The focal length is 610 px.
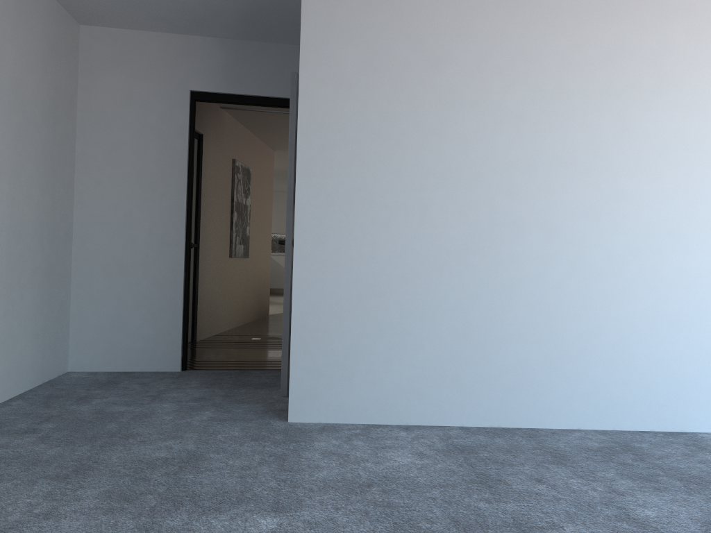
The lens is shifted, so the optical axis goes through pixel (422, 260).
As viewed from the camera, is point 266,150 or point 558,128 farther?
point 266,150

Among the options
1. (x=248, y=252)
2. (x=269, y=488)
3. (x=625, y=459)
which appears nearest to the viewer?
(x=269, y=488)

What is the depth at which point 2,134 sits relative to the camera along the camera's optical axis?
3.35m

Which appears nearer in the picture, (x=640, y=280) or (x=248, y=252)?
(x=640, y=280)

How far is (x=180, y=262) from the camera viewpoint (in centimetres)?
453

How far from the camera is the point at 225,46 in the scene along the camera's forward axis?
4584 millimetres

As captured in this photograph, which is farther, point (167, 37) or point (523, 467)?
point (167, 37)

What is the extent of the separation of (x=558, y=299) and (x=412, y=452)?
1.13m

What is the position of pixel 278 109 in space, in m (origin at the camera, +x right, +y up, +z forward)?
(-1.58, 1.66, 6.70)

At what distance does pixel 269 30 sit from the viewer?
440 cm

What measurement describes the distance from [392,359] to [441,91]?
145 cm

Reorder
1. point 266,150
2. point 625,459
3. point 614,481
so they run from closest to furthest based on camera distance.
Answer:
point 614,481, point 625,459, point 266,150

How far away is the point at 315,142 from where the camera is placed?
3228mm

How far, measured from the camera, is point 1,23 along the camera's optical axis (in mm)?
3299

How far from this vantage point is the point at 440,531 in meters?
1.96

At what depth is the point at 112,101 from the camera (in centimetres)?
444

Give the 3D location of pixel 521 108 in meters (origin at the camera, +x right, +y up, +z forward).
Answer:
(0.53, 0.81, 3.26)

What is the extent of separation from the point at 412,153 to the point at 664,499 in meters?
1.99

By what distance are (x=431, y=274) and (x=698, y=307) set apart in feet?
4.74

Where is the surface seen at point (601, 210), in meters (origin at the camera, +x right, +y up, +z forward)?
(0.96, 0.27, 3.27)

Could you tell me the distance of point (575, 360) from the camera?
128 inches

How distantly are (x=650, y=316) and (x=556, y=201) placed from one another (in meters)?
0.80

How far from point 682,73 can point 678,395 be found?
1725 millimetres
